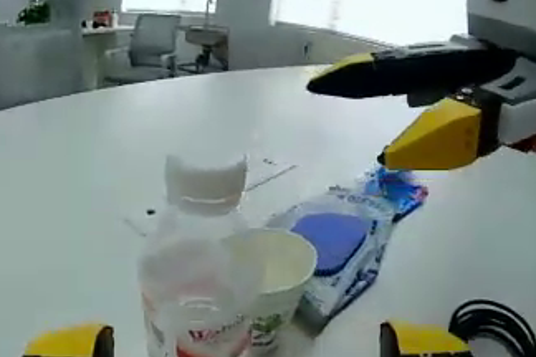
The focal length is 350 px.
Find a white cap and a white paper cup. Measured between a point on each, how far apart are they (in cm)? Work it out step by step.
White cap: pixel (205, 185), depth ≈ 12.7 cm
White paper cup: pixel (287, 257), depth ≈ 23.7 cm
Offset across the image ≈ 6.8 cm
Depth offset = 23.7 - 12.7 = 11.0 cm
Total distance = √(offset across the image² + depth offset²) = √(6.8² + 11.0²) = 12.9 cm
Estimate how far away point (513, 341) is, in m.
0.237
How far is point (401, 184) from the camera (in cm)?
51.4
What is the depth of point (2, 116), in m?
0.638
